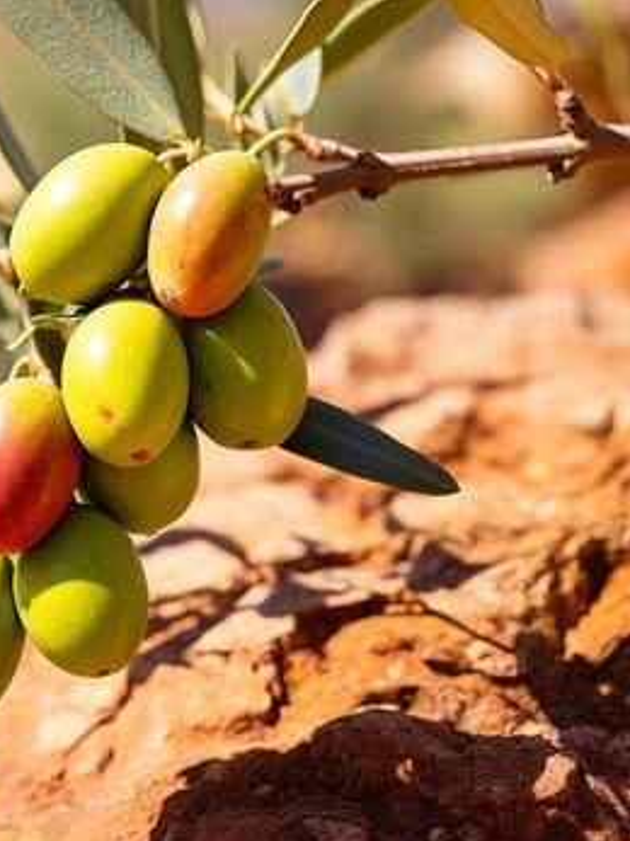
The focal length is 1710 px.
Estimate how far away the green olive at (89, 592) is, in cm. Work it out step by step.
Edge pixels: (80, 505), (80, 678)
Real size: about 2.2 cm
Apparent size = 678 - 505 = 173 px
Depth = focal length * real size / apparent size = 1710 * 2.2 / 173 = 21.7 cm
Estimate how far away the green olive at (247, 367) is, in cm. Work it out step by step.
Edge pixels: (253, 283), (253, 450)
Real size: about 2.1 cm
Apparent size = 450 - 283 = 167 px
Depth = focal length * real size / apparent size = 1710 * 2.1 / 167 = 21.5 cm
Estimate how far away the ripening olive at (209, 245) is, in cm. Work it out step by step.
Edge pixels: (230, 150), (188, 320)
Real size: about 2.2 cm
Apparent size = sqrt((230 - 188)^2 + (320 - 150)^2) = 175 px
Depth = focal length * real size / apparent size = 1710 * 2.2 / 175 = 21.5 cm
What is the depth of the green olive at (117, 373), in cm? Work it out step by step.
Edge pixels: (125, 297), (125, 469)
Real size: about 2.1 cm
Apparent size = 469 - 297 = 172 px
Depth = focal length * real size / apparent size = 1710 * 2.1 / 172 = 20.9 cm
